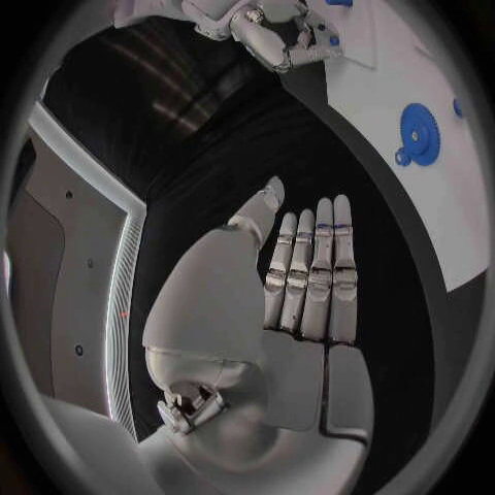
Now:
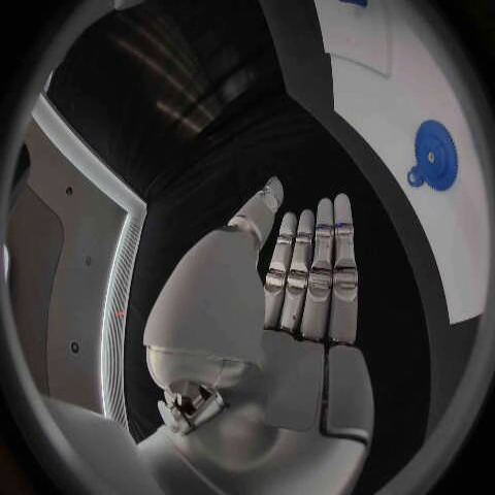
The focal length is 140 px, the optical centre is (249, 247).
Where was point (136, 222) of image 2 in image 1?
[137, 222]
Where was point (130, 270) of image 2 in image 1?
[132, 271]
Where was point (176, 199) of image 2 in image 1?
[176, 198]
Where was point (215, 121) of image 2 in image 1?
[211, 119]
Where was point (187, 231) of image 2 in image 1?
[187, 229]
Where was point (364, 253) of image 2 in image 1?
[362, 241]
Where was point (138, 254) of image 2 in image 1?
[139, 254]
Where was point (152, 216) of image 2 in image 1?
[151, 216]
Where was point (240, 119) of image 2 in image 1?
[237, 115]
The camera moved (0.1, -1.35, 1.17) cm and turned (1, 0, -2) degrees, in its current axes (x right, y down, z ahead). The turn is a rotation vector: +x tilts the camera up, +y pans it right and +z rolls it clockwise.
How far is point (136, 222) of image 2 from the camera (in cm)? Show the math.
In image 1: (137, 222)
Lens distortion: too large to triangulate
Estimated depth ≈ 124.3 cm
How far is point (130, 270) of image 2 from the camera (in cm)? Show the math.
In image 1: (132, 271)
Lens distortion: too large to triangulate
Estimated depth ≈ 110.7 cm
